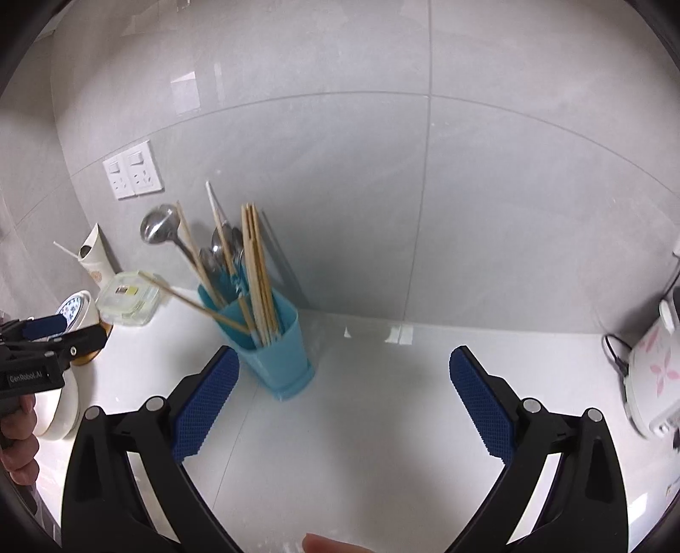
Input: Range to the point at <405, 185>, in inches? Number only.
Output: 10.5
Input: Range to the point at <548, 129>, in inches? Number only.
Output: 6.9
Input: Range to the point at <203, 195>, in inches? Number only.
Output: 12.8
